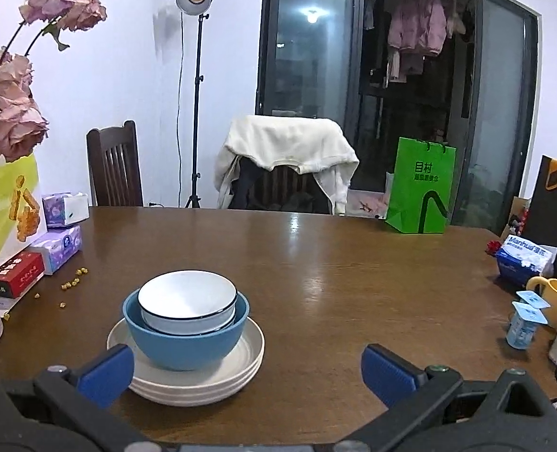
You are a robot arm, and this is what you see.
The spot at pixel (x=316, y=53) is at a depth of 214 centimeters.
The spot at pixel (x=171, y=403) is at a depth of 33 centimeters.
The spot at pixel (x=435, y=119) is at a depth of 404 centimeters.
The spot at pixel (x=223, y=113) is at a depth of 203 centimeters.
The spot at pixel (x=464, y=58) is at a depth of 347 centimeters.
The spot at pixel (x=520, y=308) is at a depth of 51 centimeters.
